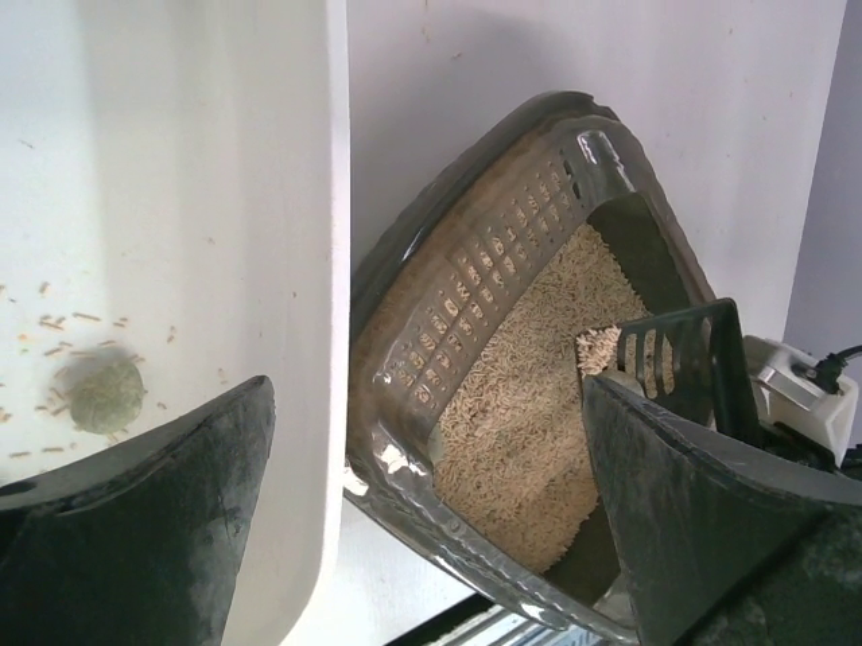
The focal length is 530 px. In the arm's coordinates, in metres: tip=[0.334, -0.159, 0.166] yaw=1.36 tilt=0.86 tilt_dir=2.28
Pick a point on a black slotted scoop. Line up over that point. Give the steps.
Black slotted scoop: at (683, 355)
Where the gripper would land: (325, 338)
Error right in the picture ≈ 0.194 m
Error up in the picture ≈ -0.032 m
Picture right, in the arm's axes = (cos(yaw), sin(yaw)) = (cos(1.36), sin(1.36)) = (0.209, 0.978)
Picture up, in the arm's axes = (-sin(yaw), cos(yaw)) = (-0.978, 0.209)
Move = error right * picture right + error up * picture up = 0.194 * (0.209, 0.978) + (-0.032) * (-0.978, 0.209) = (0.072, 0.183) m
Goal = tip + move = (0.334, -0.159) + (0.072, 0.183) = (0.406, 0.024) m
Length of the move = sqrt(0.072^2 + 0.183^2) = 0.197 m
Lined up before moving (within 0.02 m)? 0.197 >= 0.02, so no
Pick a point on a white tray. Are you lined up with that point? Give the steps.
White tray: at (175, 144)
Where the gripper would land: (325, 338)
Error right in the picture ≈ -0.034 m
Error up in the picture ≈ 0.079 m
Picture right, in the arm's axes = (cos(yaw), sin(yaw)) = (cos(1.36), sin(1.36)) = (0.209, 0.978)
Picture up, in the arm's axes = (-sin(yaw), cos(yaw)) = (-0.978, 0.209)
Move = error right * picture right + error up * picture up = -0.034 * (0.209, 0.978) + 0.079 * (-0.978, 0.209) = (-0.084, -0.017) m
Goal = tip + move = (0.334, -0.159) + (-0.084, -0.017) = (0.250, -0.176) m
Length of the move = sqrt((-0.084)^2 + (-0.017)^2) = 0.086 m
Lined up (within 0.02 m)? 0.086 >= 0.02, so no
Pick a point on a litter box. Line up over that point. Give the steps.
Litter box: at (575, 168)
Where the gripper would land: (325, 338)
Error right in the picture ≈ 0.147 m
Error up in the picture ≈ 0.068 m
Picture right, in the arm's axes = (cos(yaw), sin(yaw)) = (cos(1.36), sin(1.36)) = (0.209, 0.978)
Picture up, in the arm's axes = (-sin(yaw), cos(yaw)) = (-0.978, 0.209)
Move = error right * picture right + error up * picture up = 0.147 * (0.209, 0.978) + 0.068 * (-0.978, 0.209) = (-0.036, 0.158) m
Goal = tip + move = (0.334, -0.159) + (-0.036, 0.158) = (0.298, -0.001) m
Length of the move = sqrt((-0.036)^2 + 0.158^2) = 0.162 m
Lined up before moving (within 0.02 m)? 0.162 >= 0.02, so no
